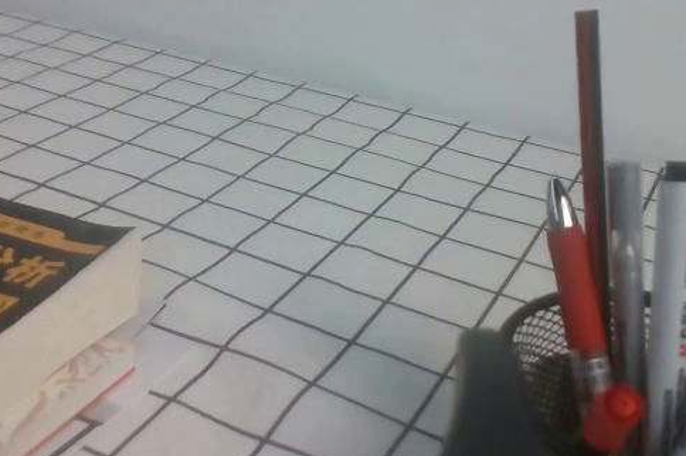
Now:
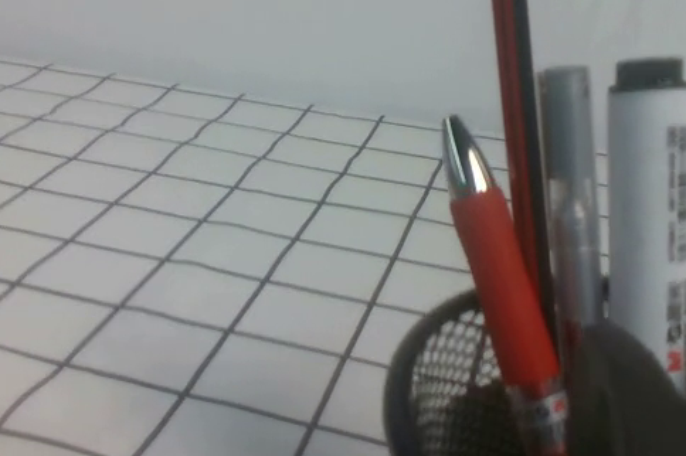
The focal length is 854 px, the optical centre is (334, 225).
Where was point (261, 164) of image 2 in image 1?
[420, 172]
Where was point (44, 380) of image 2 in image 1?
[254, 319]
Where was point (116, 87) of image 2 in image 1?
[307, 95]
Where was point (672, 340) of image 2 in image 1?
[684, 337]
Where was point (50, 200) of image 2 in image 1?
[256, 188]
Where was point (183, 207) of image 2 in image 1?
[356, 202]
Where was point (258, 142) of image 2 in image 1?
[419, 152]
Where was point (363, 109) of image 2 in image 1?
[511, 130]
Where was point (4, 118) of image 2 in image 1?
[221, 117]
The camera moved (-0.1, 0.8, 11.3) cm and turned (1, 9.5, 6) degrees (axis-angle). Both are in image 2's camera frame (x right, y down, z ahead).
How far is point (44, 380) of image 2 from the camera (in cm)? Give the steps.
Same point in image 1: (254, 319)
Lens distortion: small
Without the rotation = (254, 319) rotated by (-1, -9.5, -6) degrees = (119, 353)
Parallax in x = 119 - 44 = 75 px
Pixels from centre = 119 - 334 = -215 px
Depth = (focal length * move right - pixels from centre * move ahead) / parallax = (854 * (-0.1) - (-215) * 11.3) / 75 = (-85.4 - (-2429.5)) / 75 = 2344.1 / 75 = 31.3 cm
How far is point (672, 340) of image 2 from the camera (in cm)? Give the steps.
Same point in image 1: (684, 337)
Lens distortion: small
Without the rotation = (684, 337) rotated by (-1, -9.5, -6) degrees = (538, 318)
Parallax in x = 538 - 672 = -134 px
Pixels from centre = 538 - 334 = 204 px
Depth = (focal length * move right - pixels from centre * move ahead) / parallax = (854 * (-0.1) - 204 * 11.3) / (-134) = (-85.4 - 2305.2) / (-134) = -2390.6 / (-134) = 17.8 cm
